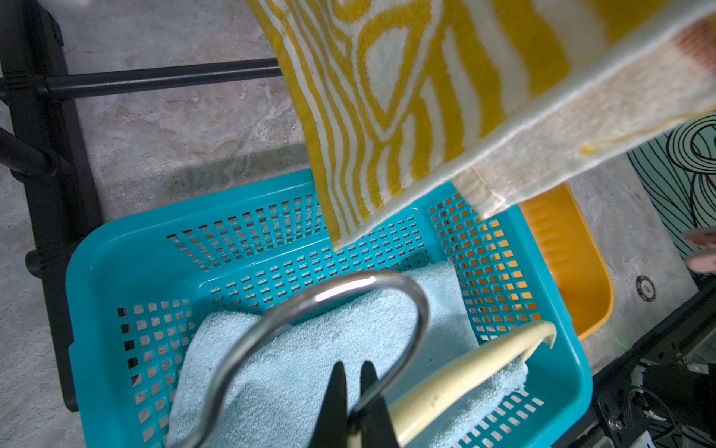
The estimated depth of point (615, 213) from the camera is 45 centimeters.
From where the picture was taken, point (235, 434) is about 20 centimeters away.
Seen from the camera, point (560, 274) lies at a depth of 37 centimeters.
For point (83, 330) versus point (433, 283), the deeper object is point (433, 283).
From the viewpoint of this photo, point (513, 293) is 26 centimeters away.
